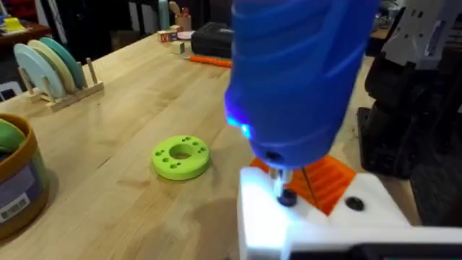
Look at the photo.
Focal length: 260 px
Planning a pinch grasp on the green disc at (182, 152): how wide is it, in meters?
0.084
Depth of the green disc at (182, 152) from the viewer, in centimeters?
42.0
